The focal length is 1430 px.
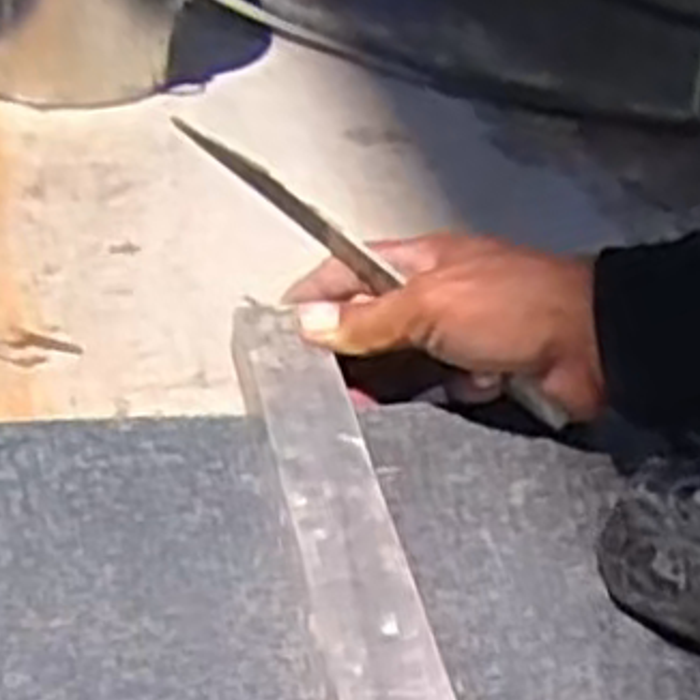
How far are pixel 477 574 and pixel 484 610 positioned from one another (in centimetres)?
2.1

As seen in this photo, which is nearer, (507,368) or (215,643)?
(215,643)

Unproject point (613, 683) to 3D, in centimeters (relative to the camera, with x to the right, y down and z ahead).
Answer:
(9.3, 11.8, 50.8)

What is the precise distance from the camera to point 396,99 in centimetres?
101.5

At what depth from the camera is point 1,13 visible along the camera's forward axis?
93.9cm

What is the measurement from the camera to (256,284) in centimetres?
77.5

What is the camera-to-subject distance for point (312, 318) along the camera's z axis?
62.2 centimetres

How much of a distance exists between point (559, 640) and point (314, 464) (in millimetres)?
112

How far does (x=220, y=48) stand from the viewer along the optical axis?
114.1 cm

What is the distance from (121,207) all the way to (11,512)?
0.34 meters

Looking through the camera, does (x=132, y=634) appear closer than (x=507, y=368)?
Yes

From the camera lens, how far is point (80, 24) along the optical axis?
0.95 metres

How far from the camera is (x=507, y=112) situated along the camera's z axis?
100.9 cm

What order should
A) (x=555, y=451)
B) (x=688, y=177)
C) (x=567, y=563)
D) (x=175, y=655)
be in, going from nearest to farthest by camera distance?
(x=175, y=655), (x=567, y=563), (x=555, y=451), (x=688, y=177)

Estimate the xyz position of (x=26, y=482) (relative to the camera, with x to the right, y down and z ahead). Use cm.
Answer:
(-12.9, 5.3, 56.8)

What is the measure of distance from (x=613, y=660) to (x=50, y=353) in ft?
1.09

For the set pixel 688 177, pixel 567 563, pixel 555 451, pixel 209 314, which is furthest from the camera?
pixel 688 177

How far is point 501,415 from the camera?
2.060ft

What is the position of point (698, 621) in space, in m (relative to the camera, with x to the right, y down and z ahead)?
(0.123, 0.096, 0.509)

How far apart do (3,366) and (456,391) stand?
229 mm

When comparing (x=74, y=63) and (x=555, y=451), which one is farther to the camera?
(x=74, y=63)

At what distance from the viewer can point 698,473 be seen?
21.48 inches

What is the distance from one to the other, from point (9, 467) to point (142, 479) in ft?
0.18
